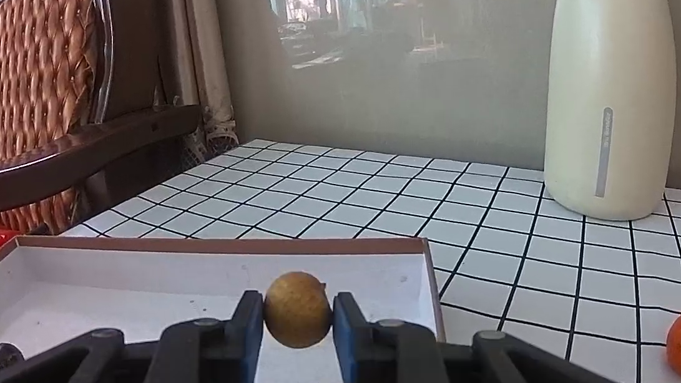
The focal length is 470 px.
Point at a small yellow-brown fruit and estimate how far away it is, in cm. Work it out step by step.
Location: (297, 310)
Endpoints: (297, 272), (297, 348)
Span in the image = 348 - 272 = 76 px
True span ≈ 2.2 cm
Depth = focal length * true span / span in the image = 470 * 2.2 / 76 = 13.6 cm
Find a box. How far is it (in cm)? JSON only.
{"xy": [40, 291], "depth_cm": 33.9}
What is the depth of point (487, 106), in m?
0.520
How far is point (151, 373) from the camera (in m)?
0.072
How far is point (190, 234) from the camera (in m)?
0.426
